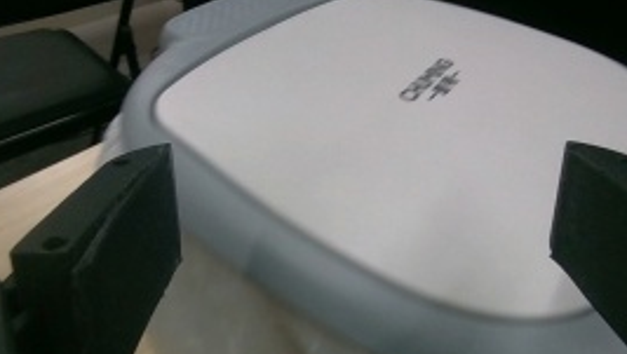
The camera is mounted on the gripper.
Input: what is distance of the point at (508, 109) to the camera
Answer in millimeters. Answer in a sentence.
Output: The range from the camera to the point at (508, 109) is 181mm.
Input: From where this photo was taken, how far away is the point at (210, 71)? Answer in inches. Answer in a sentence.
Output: From the lens, the point at (210, 71) is about 7.2in away.
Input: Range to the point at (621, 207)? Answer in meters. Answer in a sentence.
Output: From the viewpoint of this photo, the point at (621, 207) is 0.079m away.
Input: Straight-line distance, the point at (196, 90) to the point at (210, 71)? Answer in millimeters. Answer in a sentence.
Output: The 3D distance between the point at (196, 90) and the point at (210, 71) comes to 13mm.
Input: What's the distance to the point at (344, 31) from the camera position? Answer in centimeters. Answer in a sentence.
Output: The range from the camera to the point at (344, 31) is 21.3cm.
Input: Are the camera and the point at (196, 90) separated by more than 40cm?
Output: no
